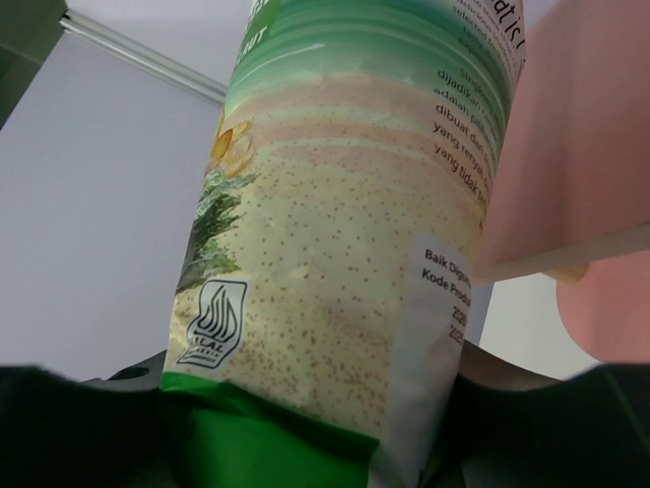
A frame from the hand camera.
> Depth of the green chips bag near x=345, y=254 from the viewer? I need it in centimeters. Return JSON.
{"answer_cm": 8.0}
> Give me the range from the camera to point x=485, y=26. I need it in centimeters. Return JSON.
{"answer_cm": 10.1}
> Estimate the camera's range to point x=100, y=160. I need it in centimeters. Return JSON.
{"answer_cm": 69.1}
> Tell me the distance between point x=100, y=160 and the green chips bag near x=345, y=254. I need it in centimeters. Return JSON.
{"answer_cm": 75.0}
